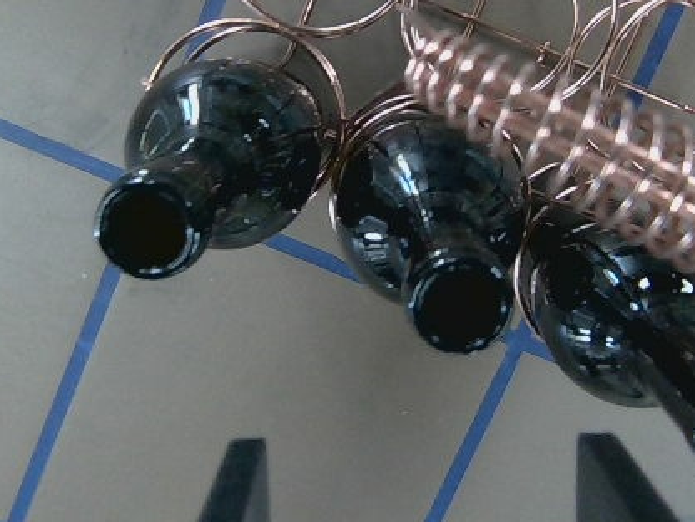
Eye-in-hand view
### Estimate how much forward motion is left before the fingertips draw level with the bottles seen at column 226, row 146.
approximately 0.086 metres

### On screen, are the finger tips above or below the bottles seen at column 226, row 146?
below

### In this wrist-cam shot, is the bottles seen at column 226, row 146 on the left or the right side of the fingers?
left

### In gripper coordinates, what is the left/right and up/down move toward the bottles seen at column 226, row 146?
left by 0.055 metres, up by 0.064 metres

